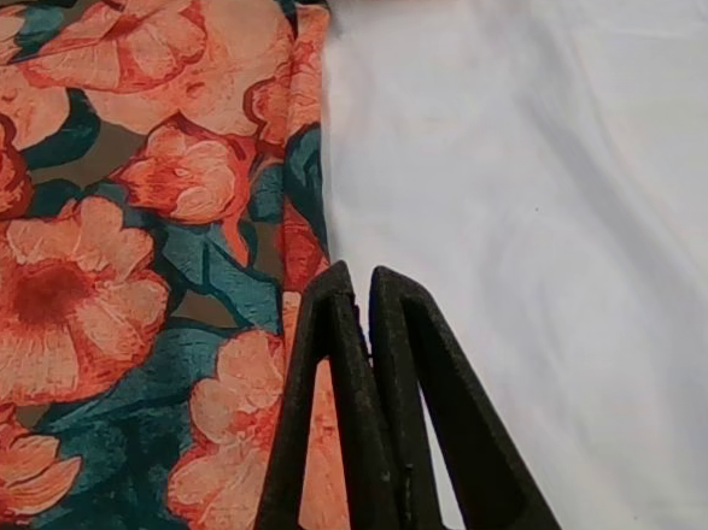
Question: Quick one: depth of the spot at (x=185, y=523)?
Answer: 10.2in

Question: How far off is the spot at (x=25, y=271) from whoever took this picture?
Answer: 12.7in

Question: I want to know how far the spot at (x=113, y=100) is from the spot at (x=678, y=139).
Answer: 10.6in

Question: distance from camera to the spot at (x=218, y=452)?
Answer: 10.7in

